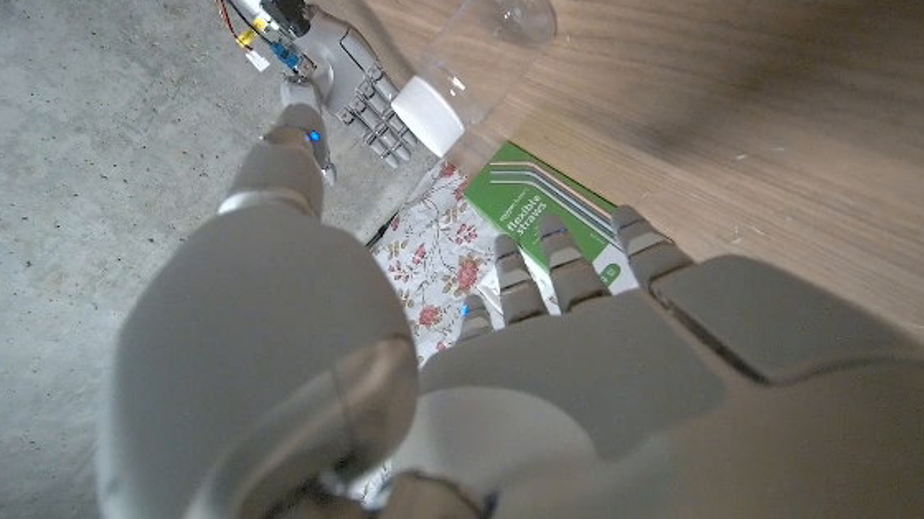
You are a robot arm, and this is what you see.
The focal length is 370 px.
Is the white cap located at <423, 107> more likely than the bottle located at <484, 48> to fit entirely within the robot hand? yes
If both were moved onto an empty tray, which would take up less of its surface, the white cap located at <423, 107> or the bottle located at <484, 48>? the white cap
